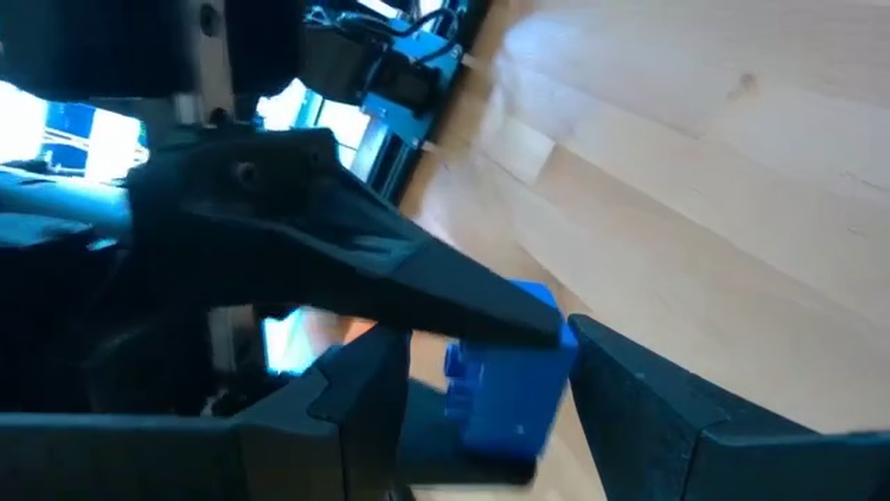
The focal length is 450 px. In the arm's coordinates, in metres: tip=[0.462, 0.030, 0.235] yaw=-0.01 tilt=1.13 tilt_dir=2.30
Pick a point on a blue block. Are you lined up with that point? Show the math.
Blue block: pixel (508, 383)
Where the gripper would land, going straight down: (835, 385)
Error right in the picture ≈ 0.001 m
Error up in the picture ≈ -0.012 m
Picture right, in the arm's axes = (cos(yaw), sin(yaw)) = (cos(-0.01), sin(-0.01)) = (1.000, -0.010)
Picture up, in the arm's axes = (-sin(yaw), cos(yaw)) = (0.010, 1.000)
Move = error right × picture right + error up × picture up = 0.001 × (1.000, -0.010) + (-0.012) × (0.010, 1.000) = (0.001, -0.012) m
Goal = tip + move = (0.462, 0.030) + (0.001, -0.012) = (0.463, 0.018) m
Distance to move = √(0.001² + (-0.012)²) = 0.012 m
Lined up (within 0.02 m)? 0.012 < 0.02, so yes
